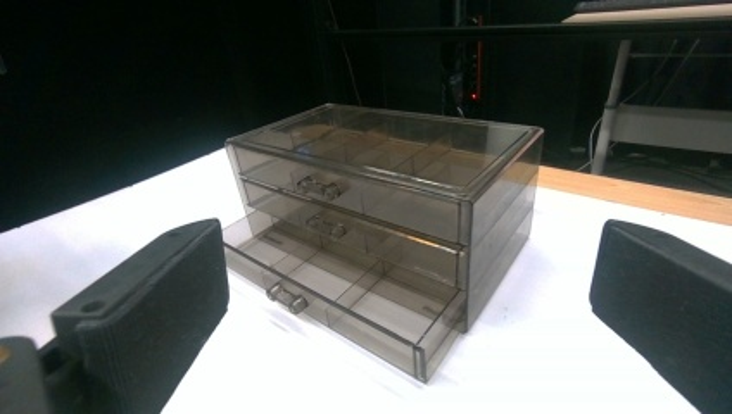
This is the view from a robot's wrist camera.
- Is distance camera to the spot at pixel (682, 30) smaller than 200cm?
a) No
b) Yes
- b
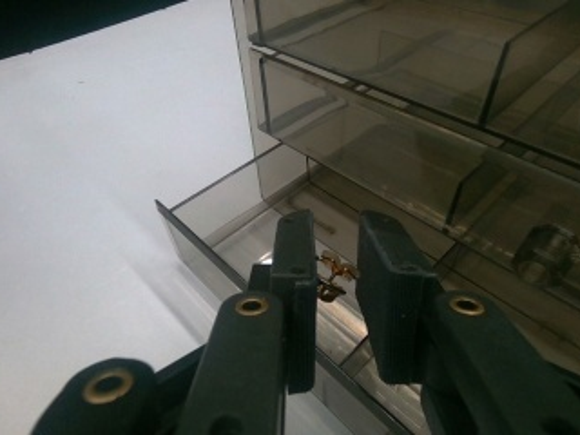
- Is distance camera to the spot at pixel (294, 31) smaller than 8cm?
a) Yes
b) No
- b
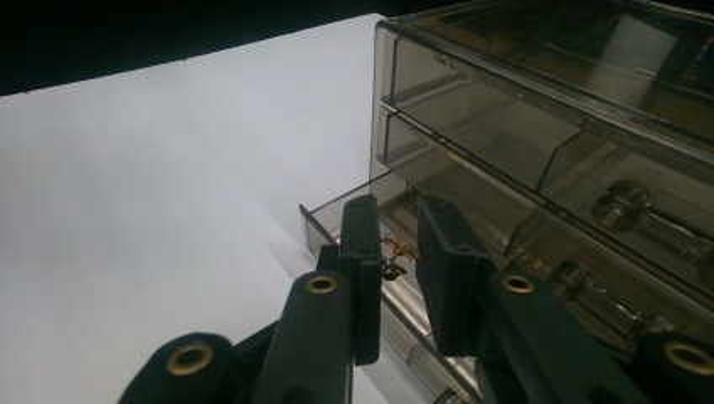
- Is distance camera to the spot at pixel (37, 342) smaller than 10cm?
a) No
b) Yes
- a
